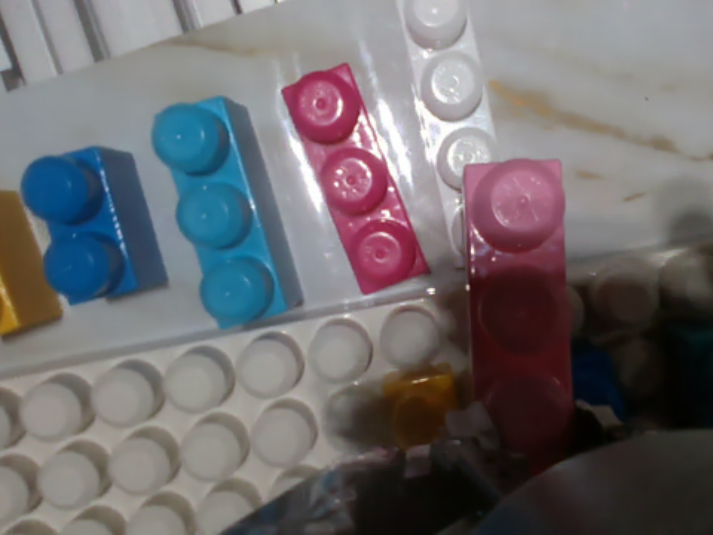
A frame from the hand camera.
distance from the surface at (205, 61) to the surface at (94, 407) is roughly 6.5 in
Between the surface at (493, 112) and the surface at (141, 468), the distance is 8.9 in.
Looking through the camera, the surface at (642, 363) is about 11.1 in away.
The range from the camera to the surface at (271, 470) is 12.4 in.
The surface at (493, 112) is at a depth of 12.4 in.
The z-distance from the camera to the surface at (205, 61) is 12.8 in.
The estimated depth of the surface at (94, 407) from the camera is 11.9 in.
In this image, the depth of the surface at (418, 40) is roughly 11.4 in.
